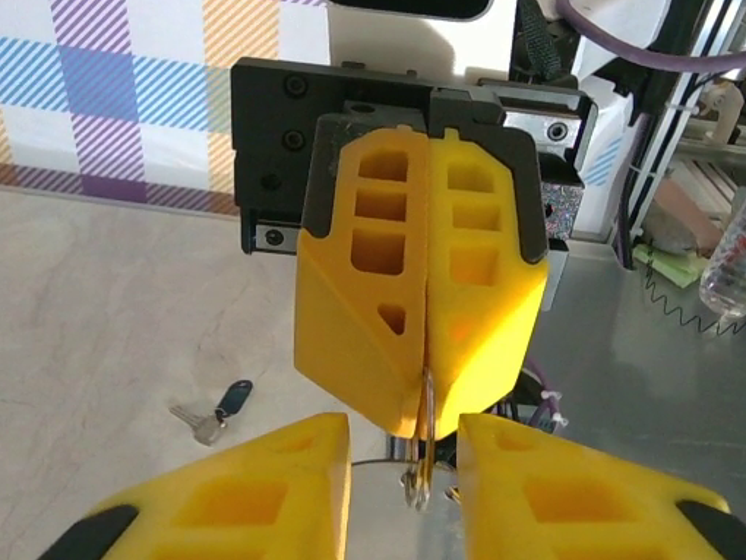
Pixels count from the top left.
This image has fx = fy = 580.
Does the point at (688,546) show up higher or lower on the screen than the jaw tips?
lower
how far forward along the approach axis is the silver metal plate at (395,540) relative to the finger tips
0.207 m
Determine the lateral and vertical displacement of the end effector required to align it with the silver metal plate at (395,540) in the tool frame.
0.002 m to the left, 0.316 m down
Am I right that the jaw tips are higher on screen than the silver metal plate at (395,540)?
yes
